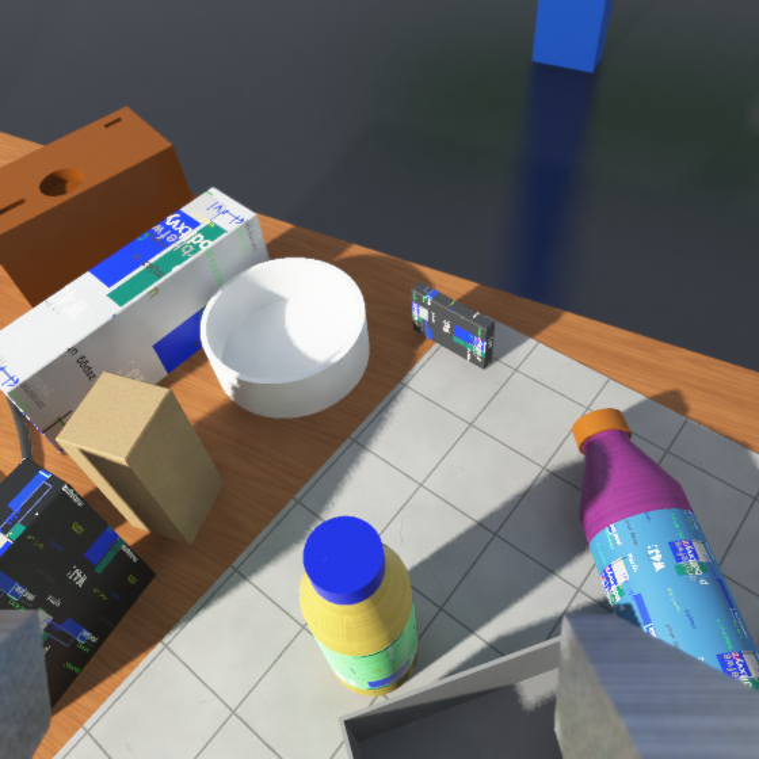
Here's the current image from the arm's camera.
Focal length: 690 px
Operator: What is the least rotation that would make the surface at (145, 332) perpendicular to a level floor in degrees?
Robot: 0
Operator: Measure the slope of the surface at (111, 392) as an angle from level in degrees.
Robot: 0
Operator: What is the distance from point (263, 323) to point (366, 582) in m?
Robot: 0.28
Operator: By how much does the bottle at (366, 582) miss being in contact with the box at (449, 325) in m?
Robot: 0.17
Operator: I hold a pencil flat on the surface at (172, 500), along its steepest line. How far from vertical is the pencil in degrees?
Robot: 0
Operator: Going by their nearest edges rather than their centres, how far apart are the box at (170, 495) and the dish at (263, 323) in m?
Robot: 0.05
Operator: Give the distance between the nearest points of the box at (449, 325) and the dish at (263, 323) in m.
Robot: 0.03
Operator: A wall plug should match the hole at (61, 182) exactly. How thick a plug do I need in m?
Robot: 0.03
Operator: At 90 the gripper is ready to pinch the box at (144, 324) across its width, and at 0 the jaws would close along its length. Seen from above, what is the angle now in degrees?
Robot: 48
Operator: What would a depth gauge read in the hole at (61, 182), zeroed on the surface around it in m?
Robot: 0.01
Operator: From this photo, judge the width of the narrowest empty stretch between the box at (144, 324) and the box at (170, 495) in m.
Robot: 0.06
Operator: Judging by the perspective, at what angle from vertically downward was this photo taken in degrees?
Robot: 36
